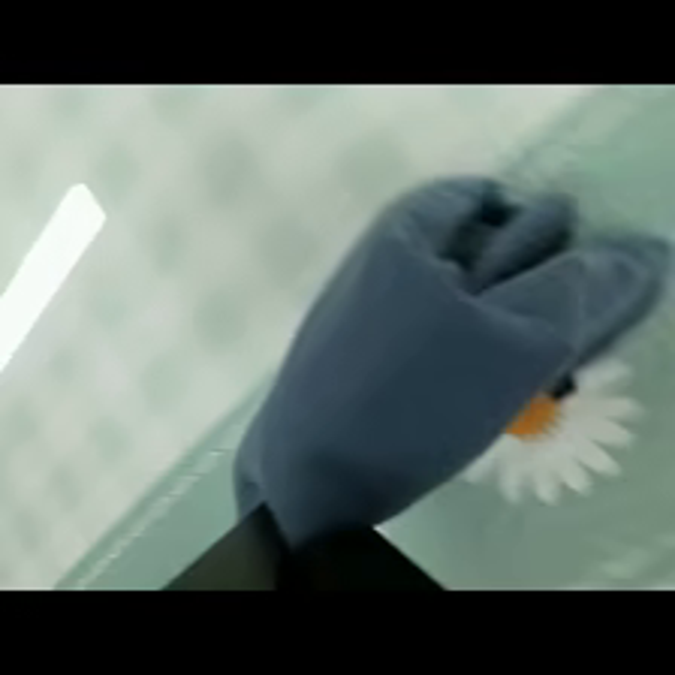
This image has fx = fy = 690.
Operator: Nearer to camera: point (329, 152), or point (212, 348)?
Robot: point (329, 152)
Operator: Which one is less deep in the scene, point (106, 239) or point (284, 230)?
Robot: point (284, 230)
Operator: Determine whether point (113, 299) is located at a distance greater than 1 m from the camera. Return a boolean.
Robot: false
Operator: camera to point (73, 571) distance pls
Use meters.
Robot: 0.666
